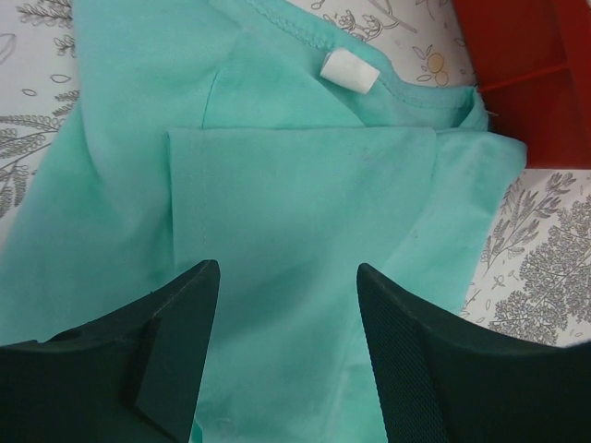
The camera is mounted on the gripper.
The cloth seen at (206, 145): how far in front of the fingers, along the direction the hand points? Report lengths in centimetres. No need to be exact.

approx. 5 cm

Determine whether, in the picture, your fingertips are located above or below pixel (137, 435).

above

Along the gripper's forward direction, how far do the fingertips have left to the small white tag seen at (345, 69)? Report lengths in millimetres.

approx. 91 mm

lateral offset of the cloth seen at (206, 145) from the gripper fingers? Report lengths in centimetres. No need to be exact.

4 cm left

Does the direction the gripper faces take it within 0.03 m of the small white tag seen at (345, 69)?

no

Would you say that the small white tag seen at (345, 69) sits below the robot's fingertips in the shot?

no

